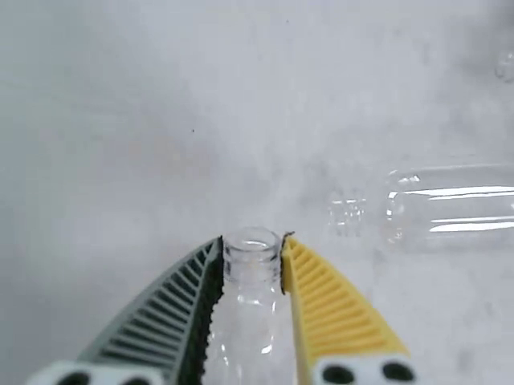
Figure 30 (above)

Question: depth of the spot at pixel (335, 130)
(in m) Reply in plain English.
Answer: Somewhere near 0.167 meters.

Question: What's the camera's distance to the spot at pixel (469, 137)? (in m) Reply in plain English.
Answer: Roughly 0.162 meters from the viewpoint.

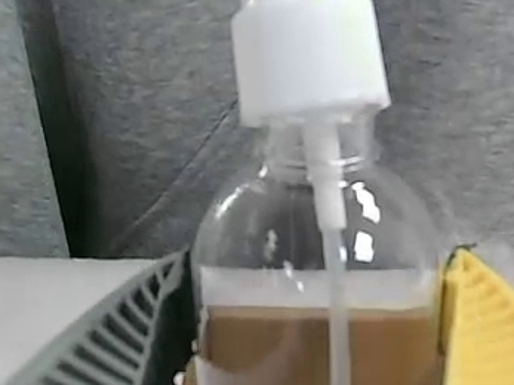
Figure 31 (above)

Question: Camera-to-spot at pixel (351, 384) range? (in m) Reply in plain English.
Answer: Depth: 0.104 meters.

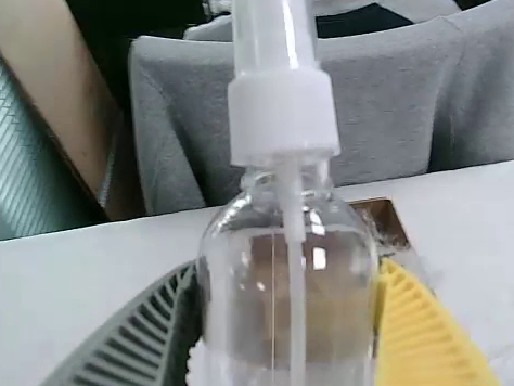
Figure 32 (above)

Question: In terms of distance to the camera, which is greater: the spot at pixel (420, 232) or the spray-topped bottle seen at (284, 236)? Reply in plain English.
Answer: The spot at pixel (420, 232) is more distant.

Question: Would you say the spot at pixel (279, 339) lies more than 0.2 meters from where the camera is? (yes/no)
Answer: no

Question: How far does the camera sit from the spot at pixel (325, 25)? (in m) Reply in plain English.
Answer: Maybe 0.552 meters.

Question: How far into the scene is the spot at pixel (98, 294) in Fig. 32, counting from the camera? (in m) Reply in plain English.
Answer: 0.539 meters from the camera.

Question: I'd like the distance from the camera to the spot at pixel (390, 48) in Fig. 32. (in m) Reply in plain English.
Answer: It's 0.502 meters away.

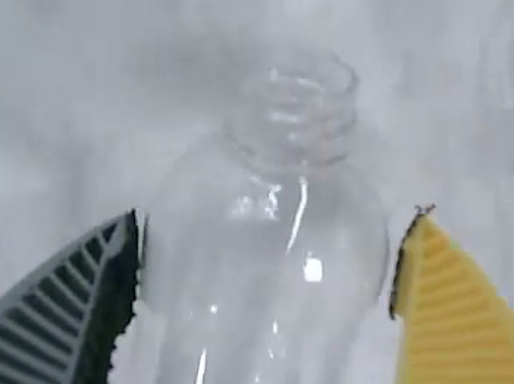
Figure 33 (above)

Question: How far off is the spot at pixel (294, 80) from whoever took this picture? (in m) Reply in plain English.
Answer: Maybe 0.123 meters.

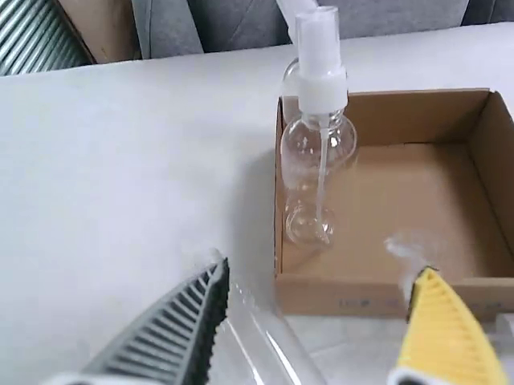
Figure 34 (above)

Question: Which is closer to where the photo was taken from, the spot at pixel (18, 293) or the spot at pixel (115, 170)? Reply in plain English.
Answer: The spot at pixel (18, 293), by the look of it.

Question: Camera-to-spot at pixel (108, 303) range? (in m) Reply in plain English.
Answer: Maybe 0.229 meters.

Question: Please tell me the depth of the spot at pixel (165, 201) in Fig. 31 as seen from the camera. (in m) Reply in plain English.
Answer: The spot at pixel (165, 201) in Fig. 31 sits about 0.278 meters away.

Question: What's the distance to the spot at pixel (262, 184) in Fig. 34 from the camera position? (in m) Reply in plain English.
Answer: I'd estimate 0.278 meters.

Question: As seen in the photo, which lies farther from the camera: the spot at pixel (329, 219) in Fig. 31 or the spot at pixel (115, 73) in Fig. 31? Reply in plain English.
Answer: The spot at pixel (115, 73) in Fig. 31.

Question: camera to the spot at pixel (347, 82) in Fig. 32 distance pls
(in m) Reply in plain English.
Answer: Roughly 0.516 meters.

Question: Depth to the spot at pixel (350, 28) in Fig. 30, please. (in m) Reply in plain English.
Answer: Roughly 0.164 meters from the viewpoint.

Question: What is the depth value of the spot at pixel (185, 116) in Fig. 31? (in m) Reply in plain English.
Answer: About 0.264 meters.

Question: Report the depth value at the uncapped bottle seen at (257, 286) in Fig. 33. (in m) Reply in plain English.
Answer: Roughly 0.141 meters from the viewpoint.

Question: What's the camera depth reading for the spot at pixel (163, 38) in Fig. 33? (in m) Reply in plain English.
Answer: Maybe 0.116 meters.

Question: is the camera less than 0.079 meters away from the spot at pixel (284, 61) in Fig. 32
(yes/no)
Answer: no

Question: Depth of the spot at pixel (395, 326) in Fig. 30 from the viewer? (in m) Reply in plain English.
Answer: I'd say 0.171 meters.

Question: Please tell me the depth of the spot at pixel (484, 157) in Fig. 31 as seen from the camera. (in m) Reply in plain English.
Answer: The depth is 0.265 meters.

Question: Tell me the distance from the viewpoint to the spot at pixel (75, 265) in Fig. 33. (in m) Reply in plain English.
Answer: Depth: 0.109 meters.

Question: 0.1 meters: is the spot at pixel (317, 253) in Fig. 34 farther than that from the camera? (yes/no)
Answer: yes

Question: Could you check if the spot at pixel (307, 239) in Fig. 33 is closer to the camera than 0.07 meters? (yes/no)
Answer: no

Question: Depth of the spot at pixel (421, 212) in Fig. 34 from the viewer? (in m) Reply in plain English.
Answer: 0.251 meters from the camera.

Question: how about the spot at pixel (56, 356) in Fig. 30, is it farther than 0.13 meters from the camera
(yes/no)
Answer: yes

